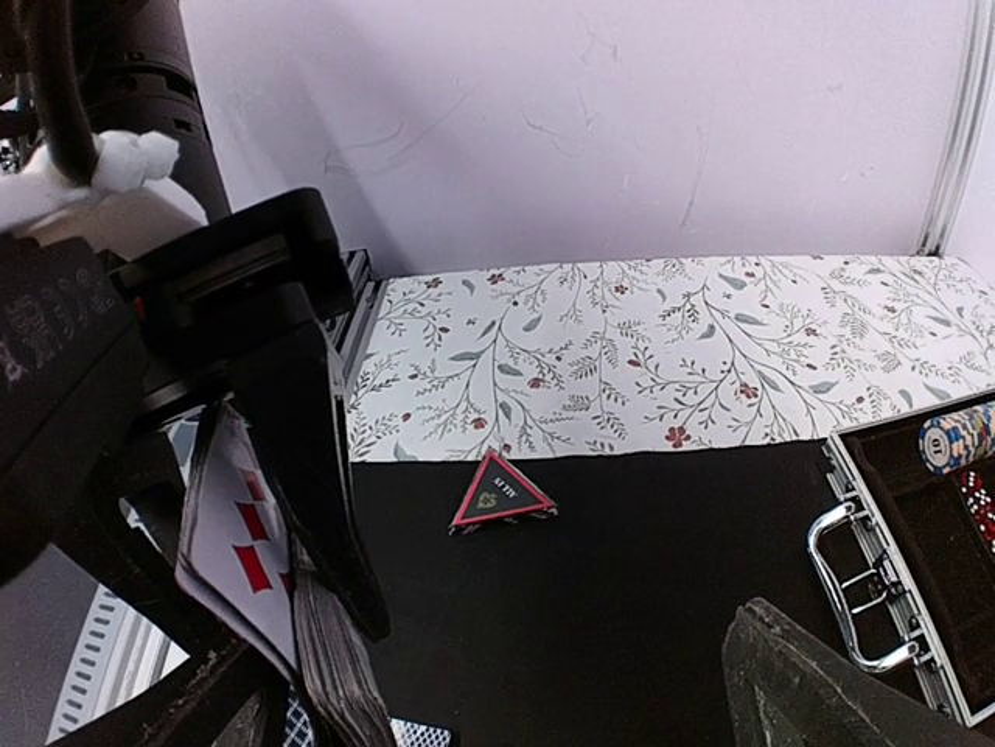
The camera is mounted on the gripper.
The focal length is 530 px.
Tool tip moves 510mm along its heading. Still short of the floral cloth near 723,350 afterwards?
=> No.
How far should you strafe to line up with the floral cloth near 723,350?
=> 18.4cm to the right.
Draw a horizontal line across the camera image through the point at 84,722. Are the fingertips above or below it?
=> Above.
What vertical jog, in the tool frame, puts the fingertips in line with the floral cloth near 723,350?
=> 7.2cm down.
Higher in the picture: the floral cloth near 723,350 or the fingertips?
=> The floral cloth near 723,350.
